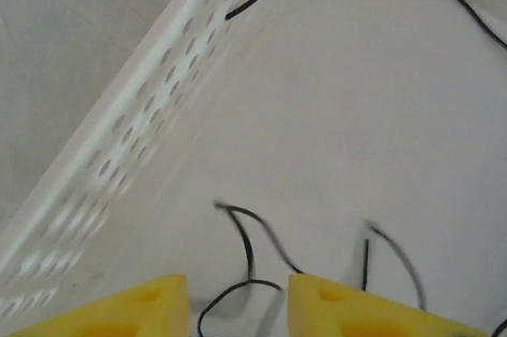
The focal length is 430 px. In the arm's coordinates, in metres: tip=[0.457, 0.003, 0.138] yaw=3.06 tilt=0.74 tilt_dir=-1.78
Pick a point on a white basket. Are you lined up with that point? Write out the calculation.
White basket: at (352, 100)
Going straight down, the gripper lands at: (209, 275)
Gap right in the picture ≈ 0.075 m
Gap up in the picture ≈ 0.088 m
Picture right, in the arm's axes = (cos(yaw), sin(yaw)) = (cos(3.06), sin(3.06)) = (-0.997, 0.082)
Picture up, in the arm's axes = (-sin(yaw), cos(yaw)) = (-0.082, -0.997)
Move = gap right · picture right + gap up · picture up = 0.075 · (-0.997, 0.082) + 0.088 · (-0.082, -0.997) = (-0.082, -0.082) m
Target = tip + move = (0.457, 0.003) + (-0.082, -0.082) = (0.375, -0.079) m
Length of the move = √((-0.082)² + (-0.082)²) = 0.116 m
Lined up (within 0.02 m)? 0.116 ≥ 0.02, so no
